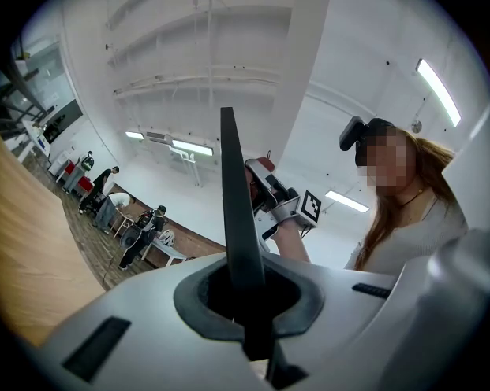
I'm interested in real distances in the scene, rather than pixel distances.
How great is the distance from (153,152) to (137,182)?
1342 mm

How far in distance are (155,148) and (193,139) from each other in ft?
6.137

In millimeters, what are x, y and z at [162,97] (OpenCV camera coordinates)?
(-2258, -2701, 2343)

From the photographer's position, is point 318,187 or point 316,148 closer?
point 316,148

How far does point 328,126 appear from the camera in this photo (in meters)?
1.878

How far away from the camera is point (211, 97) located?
206.8 centimetres

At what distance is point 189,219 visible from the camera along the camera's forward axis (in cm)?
350.5

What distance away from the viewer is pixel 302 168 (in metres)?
2.877

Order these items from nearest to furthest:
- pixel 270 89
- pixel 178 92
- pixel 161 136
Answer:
pixel 270 89 → pixel 178 92 → pixel 161 136

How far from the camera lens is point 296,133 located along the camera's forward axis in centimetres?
226.6

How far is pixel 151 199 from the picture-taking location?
362.3cm

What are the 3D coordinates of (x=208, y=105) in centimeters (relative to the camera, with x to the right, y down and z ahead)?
(-83.1, -207.1, 230.4)

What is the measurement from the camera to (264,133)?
97.47 inches

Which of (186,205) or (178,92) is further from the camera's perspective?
(186,205)

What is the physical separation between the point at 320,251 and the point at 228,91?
486.0cm

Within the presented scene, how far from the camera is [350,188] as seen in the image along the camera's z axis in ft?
8.810

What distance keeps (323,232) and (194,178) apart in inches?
184.43
